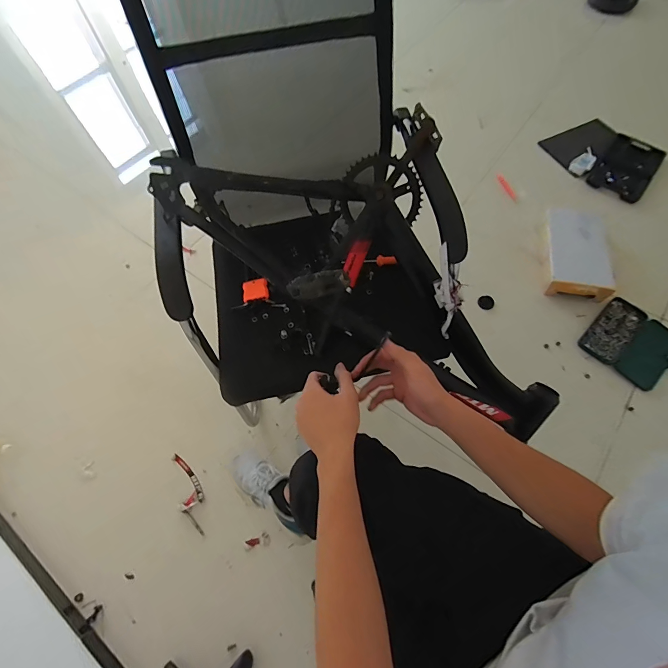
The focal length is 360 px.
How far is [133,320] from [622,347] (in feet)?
5.534

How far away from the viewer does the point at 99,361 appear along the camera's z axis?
124.0cm

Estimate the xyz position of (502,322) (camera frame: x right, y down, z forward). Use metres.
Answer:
(0.579, -0.040, 1.236)

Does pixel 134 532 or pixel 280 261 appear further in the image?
pixel 134 532

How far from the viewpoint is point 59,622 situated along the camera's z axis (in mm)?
865

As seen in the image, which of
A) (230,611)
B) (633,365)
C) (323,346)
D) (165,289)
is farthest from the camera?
(633,365)

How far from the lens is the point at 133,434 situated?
1.112m

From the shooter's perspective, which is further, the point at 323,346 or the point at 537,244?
the point at 537,244

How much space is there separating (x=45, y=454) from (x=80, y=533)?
26.3cm

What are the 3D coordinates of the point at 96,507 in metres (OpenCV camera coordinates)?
(-0.685, 0.501, 1.036)

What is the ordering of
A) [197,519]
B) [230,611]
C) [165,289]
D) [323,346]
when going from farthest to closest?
[197,519], [230,611], [323,346], [165,289]

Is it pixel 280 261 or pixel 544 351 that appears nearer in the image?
pixel 280 261

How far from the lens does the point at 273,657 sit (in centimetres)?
87.3

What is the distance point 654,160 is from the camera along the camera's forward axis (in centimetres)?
141.4

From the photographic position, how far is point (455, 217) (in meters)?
0.636

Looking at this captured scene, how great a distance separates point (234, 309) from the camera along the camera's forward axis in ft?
2.470

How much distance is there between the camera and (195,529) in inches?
39.89

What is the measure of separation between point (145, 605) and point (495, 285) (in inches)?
58.28

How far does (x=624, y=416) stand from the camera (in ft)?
3.595

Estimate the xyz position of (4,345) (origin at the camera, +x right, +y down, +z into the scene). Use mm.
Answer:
(-1183, 40, 1290)

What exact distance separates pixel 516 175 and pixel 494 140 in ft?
0.622

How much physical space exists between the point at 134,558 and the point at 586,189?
2084mm

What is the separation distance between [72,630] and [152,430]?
1.615ft
